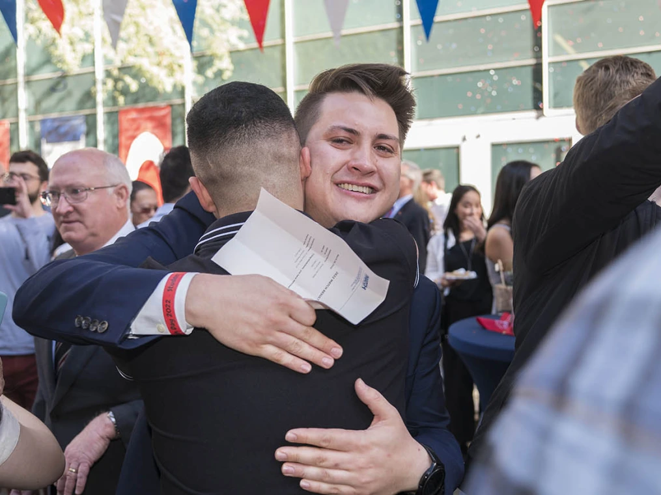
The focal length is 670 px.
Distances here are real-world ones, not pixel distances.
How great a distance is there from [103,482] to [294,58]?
11404mm

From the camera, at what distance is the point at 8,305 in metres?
4.09

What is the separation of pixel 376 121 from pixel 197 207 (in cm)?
61

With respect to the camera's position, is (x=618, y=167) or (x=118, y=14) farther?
(x=118, y=14)

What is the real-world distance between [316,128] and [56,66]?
46.4 ft

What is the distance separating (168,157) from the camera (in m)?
4.18

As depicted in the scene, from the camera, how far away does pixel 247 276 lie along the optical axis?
129 centimetres

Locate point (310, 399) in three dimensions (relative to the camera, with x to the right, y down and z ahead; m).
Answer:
(-0.04, 0.29, 1.29)

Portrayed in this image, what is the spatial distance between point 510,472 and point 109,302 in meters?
1.11

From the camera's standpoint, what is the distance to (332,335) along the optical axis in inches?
51.5

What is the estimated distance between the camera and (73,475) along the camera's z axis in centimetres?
219

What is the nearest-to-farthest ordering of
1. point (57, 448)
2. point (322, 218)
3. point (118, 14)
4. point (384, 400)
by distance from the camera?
point (384, 400) → point (57, 448) → point (322, 218) → point (118, 14)

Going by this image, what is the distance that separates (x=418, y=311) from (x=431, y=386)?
19 centimetres

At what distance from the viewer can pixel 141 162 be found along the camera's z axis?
14385mm

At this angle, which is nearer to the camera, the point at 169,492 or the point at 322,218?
the point at 169,492

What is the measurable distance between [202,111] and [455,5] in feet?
35.9

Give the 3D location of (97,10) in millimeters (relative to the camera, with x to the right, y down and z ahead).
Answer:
(-4474, -4562, 12904)

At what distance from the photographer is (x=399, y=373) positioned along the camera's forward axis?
1.46m

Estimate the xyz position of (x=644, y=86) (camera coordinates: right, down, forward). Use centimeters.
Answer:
(95, -49, 202)

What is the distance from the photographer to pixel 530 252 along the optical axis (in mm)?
1779

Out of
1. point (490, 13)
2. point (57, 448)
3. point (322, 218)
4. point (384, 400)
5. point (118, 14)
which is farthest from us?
point (490, 13)

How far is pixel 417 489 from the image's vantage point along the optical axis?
1448 mm

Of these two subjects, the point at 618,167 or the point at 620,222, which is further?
the point at 620,222
